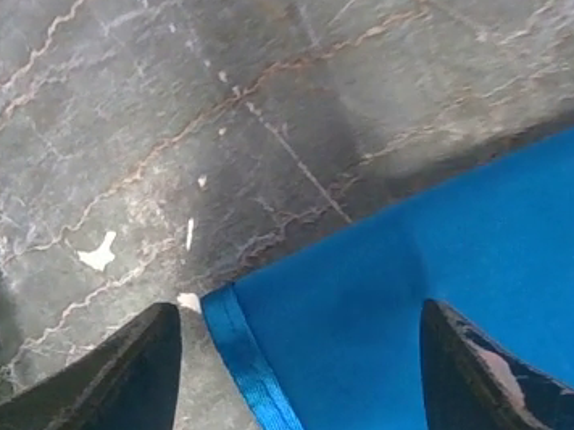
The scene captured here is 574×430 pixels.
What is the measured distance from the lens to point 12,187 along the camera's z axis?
0.547ft

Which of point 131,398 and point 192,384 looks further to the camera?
point 192,384

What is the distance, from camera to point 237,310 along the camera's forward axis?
162mm

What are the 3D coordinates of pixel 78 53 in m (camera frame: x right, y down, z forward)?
(-0.047, -0.036, 0.159)

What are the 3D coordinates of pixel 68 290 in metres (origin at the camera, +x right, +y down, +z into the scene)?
(-0.053, 0.019, 0.172)

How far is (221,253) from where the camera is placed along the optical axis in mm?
168

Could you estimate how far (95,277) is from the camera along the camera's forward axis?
0.561 feet

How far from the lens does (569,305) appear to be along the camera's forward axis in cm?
16.1

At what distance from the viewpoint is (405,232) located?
0.524ft

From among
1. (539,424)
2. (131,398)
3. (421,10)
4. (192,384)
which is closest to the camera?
(539,424)

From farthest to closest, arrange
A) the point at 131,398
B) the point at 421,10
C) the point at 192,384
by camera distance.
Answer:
the point at 192,384 > the point at 421,10 > the point at 131,398

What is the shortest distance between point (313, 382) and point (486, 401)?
79mm

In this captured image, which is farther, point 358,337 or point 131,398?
point 358,337

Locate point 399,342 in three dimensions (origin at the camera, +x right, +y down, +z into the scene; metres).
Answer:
(0.027, 0.030, 0.165)

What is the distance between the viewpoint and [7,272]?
172 mm

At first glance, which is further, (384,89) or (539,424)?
(384,89)

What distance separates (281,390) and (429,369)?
0.150ft

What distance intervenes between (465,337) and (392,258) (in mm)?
44

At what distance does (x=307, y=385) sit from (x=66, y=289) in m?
0.063

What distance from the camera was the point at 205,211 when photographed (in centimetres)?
16.6

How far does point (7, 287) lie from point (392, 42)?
10.9 cm

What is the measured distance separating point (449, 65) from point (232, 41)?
4.9 cm

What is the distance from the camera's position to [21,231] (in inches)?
6.66
